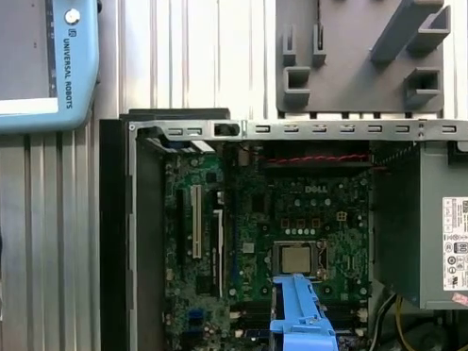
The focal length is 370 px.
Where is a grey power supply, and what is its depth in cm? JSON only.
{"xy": [448, 229], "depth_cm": 30.7}
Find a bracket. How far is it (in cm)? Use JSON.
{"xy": [302, 348], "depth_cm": 12.4}
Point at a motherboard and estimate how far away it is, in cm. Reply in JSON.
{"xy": [288, 229], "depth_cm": 44.0}
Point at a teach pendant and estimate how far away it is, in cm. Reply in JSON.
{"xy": [33, 60], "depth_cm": 42.8}
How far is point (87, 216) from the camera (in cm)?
46.0
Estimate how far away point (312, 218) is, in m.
0.446
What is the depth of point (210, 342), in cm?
44.5
